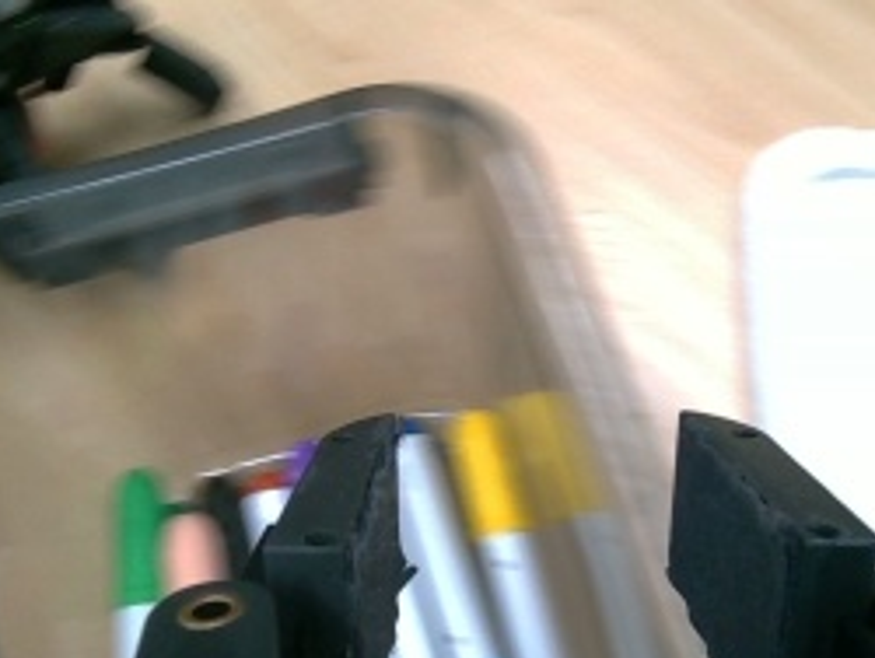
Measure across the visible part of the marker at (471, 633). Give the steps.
True size: about 1.9 cm
Opposite edges: (436, 645), (496, 626)
Apparent size = sqrt((496 - 436)^2 + (645 - 626)^2) = 63 px
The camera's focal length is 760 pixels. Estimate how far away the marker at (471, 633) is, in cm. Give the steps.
Depth = focal length * true size / apparent size = 760 * 1.9 / 63 = 22.9 cm
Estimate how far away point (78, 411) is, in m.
0.245
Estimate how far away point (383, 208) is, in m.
0.203
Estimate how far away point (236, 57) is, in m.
0.384
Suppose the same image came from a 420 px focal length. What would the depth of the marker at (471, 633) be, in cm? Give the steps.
Depth = focal length * true size / apparent size = 420 * 1.9 / 63 = 12.7 cm
